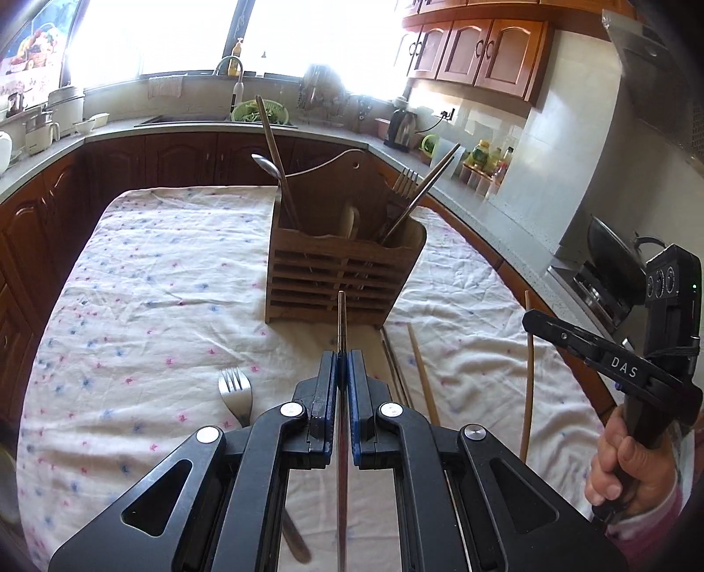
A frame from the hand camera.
real distance point (x=342, y=287) to point (x=216, y=192)	15 inches
depth reading for point (x=447, y=219)	30 inches
point (x=389, y=254)-to-point (x=329, y=78) depth gap	38 inches
depth of point (x=342, y=287)	11 inches
